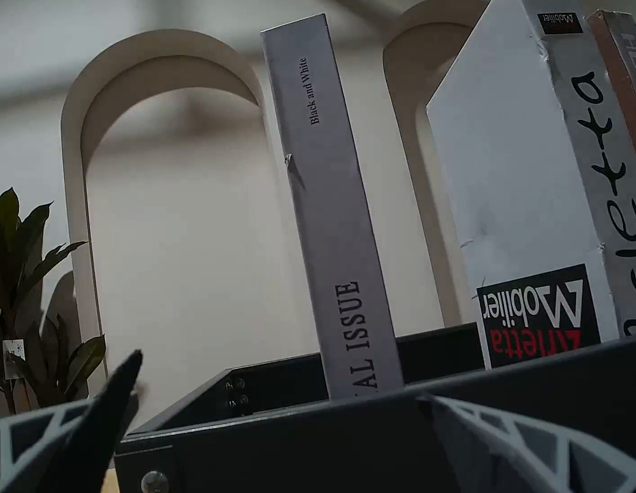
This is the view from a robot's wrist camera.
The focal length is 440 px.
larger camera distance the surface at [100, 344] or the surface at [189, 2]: the surface at [189, 2]
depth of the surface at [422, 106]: 198 cm
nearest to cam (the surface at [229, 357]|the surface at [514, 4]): the surface at [514, 4]
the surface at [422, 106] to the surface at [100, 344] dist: 164 cm
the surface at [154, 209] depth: 175 cm
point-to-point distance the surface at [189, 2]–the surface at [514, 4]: 186 cm
